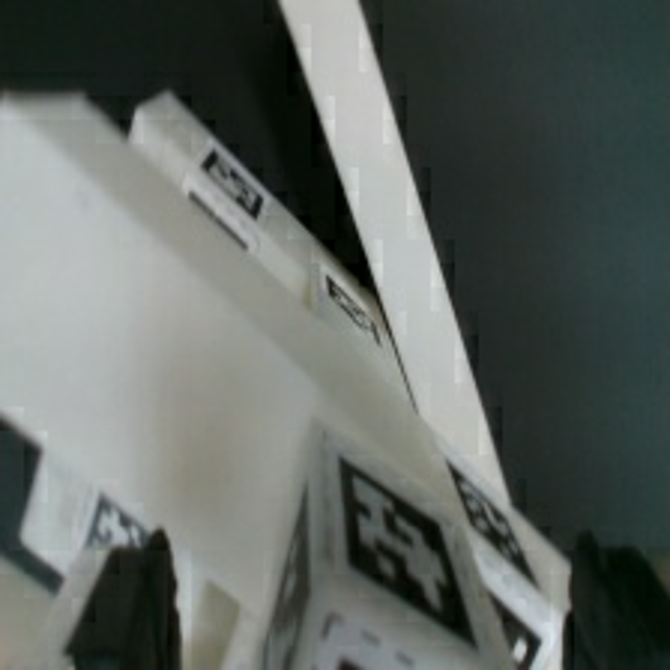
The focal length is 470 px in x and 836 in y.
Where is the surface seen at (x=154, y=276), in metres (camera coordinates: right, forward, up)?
(-0.034, 0.087, 0.005)

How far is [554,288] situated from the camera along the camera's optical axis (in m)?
0.193

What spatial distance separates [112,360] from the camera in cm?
8.9

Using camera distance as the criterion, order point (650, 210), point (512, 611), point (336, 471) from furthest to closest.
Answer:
1. point (650, 210)
2. point (512, 611)
3. point (336, 471)

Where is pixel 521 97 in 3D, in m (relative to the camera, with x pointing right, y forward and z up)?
(0.069, 0.180, 0.050)

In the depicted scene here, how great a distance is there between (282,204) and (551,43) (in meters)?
0.107

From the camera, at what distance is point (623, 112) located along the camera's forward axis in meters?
0.183

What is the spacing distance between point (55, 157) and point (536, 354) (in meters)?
0.176

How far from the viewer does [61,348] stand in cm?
8.8

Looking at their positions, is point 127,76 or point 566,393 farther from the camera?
point 566,393

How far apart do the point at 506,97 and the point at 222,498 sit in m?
0.140

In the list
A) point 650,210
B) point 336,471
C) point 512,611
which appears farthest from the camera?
point 650,210

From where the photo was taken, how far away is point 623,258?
0.633ft

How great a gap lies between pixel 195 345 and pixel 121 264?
1.5 cm

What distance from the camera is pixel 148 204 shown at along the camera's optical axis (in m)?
0.093

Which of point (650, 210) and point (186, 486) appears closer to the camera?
point (186, 486)

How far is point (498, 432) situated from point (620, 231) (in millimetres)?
66

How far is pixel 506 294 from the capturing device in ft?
0.630

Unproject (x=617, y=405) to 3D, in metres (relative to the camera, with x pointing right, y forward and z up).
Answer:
(0.119, 0.204, -0.018)

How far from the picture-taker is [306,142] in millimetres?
177

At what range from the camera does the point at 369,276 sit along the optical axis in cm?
18.7
